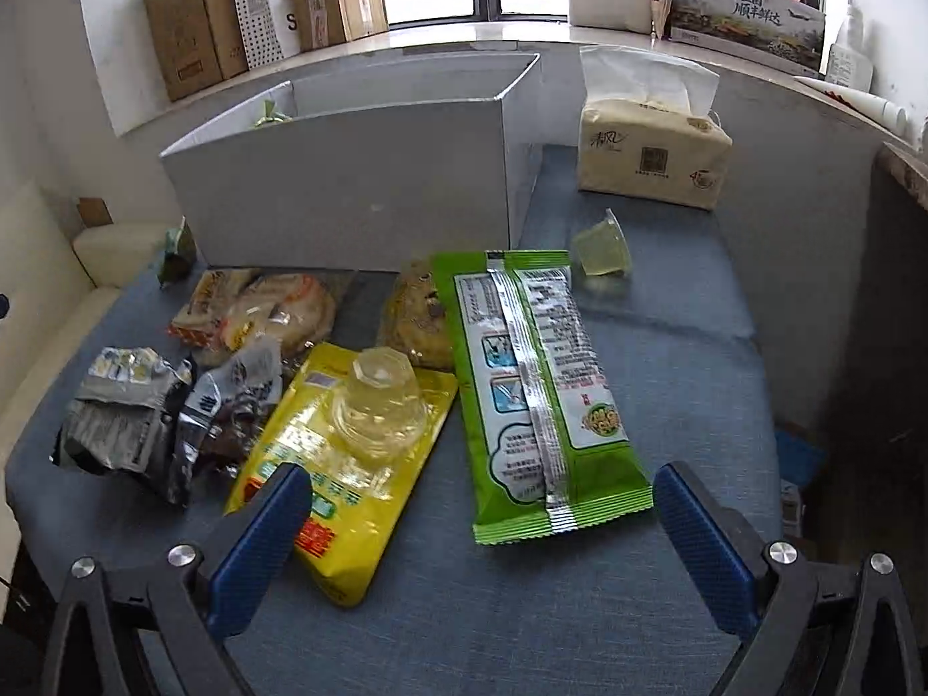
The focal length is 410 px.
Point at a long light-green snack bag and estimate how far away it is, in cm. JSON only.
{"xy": [554, 463], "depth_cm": 15.9}
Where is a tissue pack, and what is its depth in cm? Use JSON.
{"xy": [651, 141], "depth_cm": 29.3}
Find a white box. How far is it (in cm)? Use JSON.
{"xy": [413, 155], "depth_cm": 21.1}
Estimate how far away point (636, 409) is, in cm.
19.4
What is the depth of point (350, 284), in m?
0.271
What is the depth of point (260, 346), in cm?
21.6
